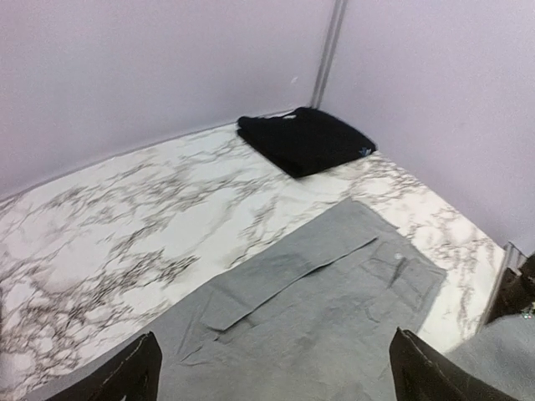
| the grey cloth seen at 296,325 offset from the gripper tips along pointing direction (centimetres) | 17.8 |
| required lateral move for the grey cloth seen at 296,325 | right |
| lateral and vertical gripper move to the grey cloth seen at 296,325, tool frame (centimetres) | right 2.8, then down 18.9 |
